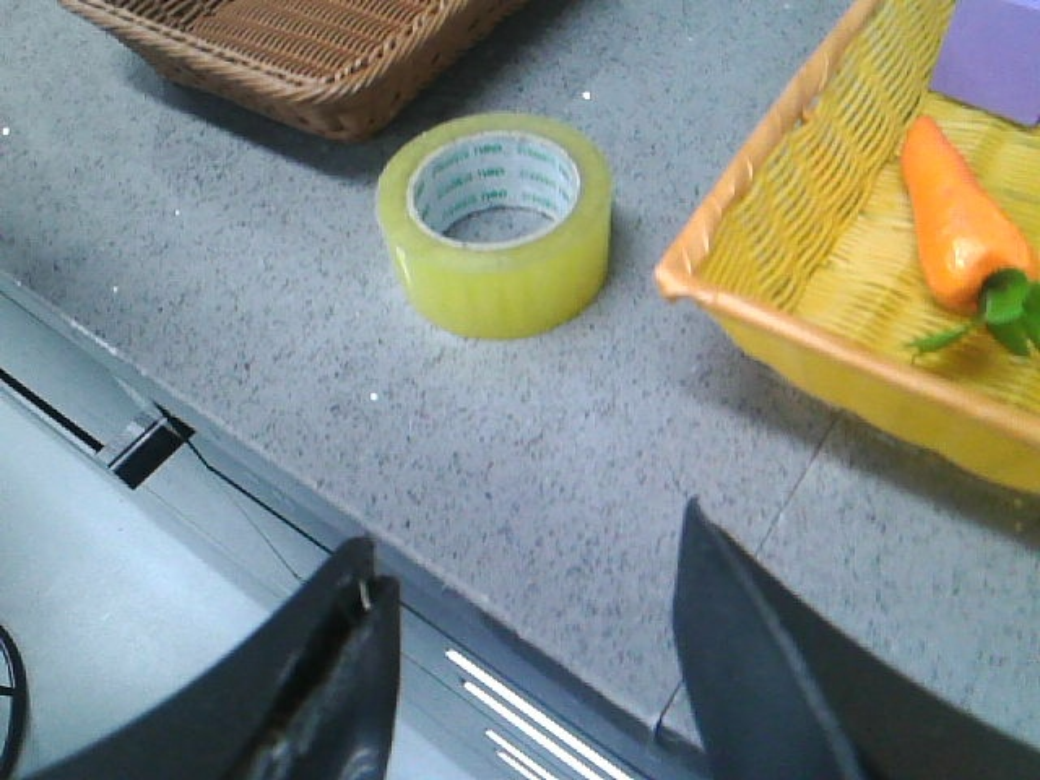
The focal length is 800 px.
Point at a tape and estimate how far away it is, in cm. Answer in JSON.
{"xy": [514, 288], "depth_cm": 35.7}
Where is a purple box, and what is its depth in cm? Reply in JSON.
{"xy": [987, 69], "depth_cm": 42.0}
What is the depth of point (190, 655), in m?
1.14
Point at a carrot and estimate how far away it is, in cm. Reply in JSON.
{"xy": [980, 267], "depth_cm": 32.3}
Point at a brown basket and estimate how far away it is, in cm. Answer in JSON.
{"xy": [268, 44], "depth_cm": 52.6}
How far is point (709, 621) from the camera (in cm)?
9.7
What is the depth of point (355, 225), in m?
0.44
